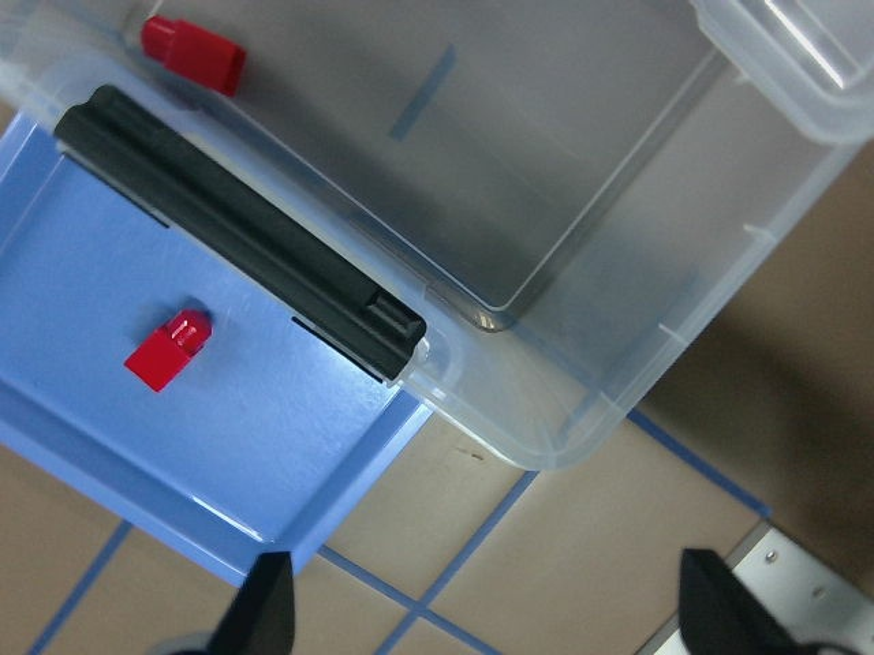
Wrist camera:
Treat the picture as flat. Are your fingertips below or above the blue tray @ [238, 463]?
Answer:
In the picture, the fingertips are below the blue tray @ [238, 463].
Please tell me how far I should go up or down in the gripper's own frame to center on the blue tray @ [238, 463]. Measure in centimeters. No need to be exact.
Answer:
It's 8 centimeters down.
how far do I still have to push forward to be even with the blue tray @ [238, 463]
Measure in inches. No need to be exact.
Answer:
That'd be 13 inches.
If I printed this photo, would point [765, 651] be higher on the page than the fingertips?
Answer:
No.
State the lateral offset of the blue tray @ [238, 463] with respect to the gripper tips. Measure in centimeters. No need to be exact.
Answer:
17 centimeters left or so.
